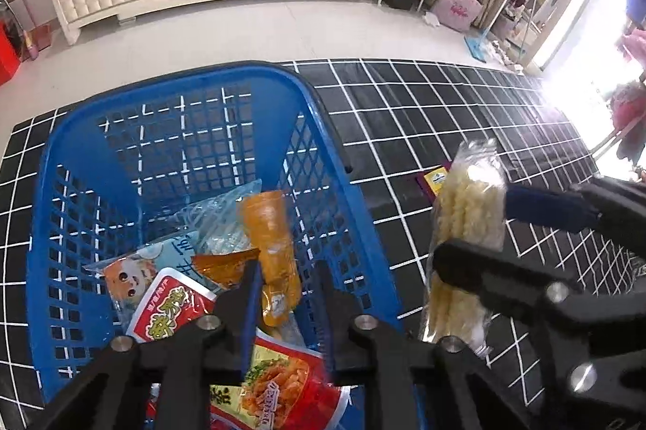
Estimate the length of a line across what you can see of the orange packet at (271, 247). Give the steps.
Real size ≈ 8.9 cm
Edges: (260, 192), (286, 323)
Size in pixels = √((286 − 260)² + (323 − 192)²) = 134 px
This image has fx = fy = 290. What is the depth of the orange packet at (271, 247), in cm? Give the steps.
Distance from the camera = focal length × real size ÷ size in pixels = 290 × 8.9 ÷ 134 = 19.3 cm
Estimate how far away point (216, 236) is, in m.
0.206
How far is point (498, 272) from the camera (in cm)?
7.1
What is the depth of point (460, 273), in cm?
8.5
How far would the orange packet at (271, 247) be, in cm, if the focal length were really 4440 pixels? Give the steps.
Distance from the camera = focal length × real size ÷ size in pixels = 4440 × 8.9 ÷ 134 = 294.9 cm
